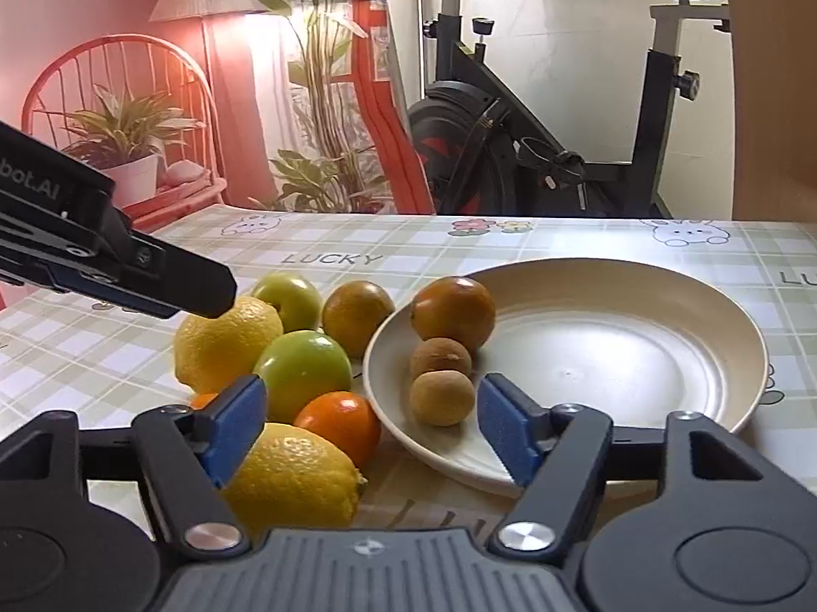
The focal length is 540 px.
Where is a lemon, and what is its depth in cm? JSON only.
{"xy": [219, 349], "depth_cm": 24.8}
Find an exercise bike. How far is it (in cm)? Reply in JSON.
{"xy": [488, 159], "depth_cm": 121.7}
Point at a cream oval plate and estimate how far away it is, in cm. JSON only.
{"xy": [632, 340], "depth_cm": 25.8}
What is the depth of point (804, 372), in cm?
19.7
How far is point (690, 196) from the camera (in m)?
1.106
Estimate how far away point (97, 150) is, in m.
0.885
